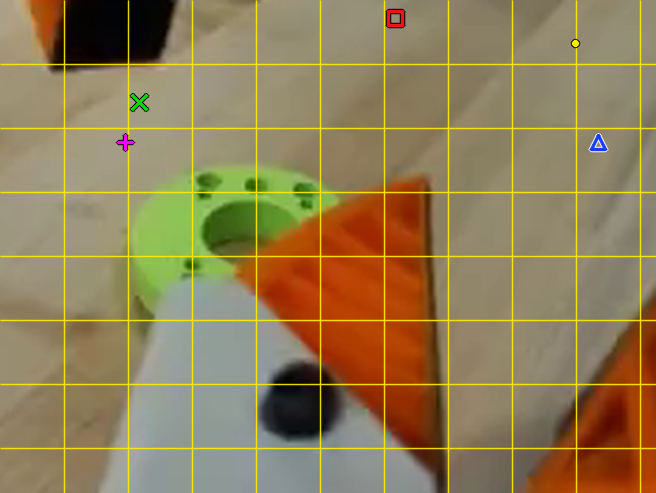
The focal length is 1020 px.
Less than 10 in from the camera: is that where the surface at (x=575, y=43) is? No.
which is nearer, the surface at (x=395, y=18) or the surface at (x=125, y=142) The surface at (x=125, y=142).
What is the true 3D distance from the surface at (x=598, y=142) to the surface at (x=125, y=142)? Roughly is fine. 9 in.
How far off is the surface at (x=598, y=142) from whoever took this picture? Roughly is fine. 19 in.
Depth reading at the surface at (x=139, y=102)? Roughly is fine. 19 in.
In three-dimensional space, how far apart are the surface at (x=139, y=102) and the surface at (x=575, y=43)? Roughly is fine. 10 in.
